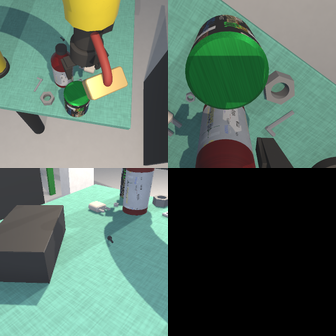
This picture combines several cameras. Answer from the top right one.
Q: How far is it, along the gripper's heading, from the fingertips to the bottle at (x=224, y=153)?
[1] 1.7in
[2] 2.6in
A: 2
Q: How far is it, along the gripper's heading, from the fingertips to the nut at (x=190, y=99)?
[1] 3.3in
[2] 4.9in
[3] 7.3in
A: 3
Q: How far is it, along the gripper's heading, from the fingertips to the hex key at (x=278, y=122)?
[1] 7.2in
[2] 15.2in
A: 1
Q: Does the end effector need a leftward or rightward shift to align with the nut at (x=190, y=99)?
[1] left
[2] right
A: 1
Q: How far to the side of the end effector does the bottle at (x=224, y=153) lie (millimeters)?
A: right: 14mm
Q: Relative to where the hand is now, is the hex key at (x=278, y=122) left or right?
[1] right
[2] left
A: 1
